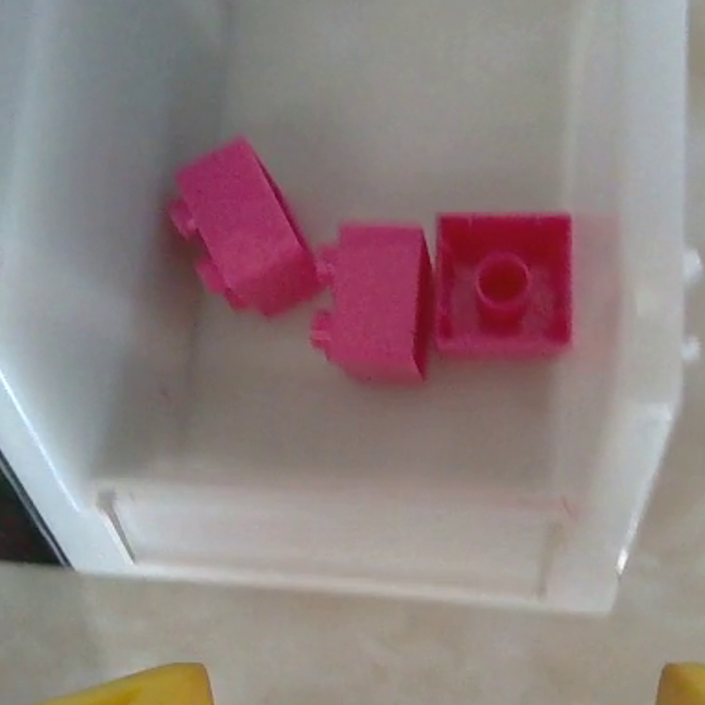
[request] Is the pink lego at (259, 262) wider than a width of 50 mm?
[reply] No
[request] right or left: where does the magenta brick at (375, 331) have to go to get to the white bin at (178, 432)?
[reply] Left
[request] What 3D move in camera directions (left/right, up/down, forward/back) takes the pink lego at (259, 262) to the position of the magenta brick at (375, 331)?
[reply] 27 mm right, then 16 mm down, then 4 mm back
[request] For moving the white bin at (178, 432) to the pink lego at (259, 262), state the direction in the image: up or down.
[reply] Up
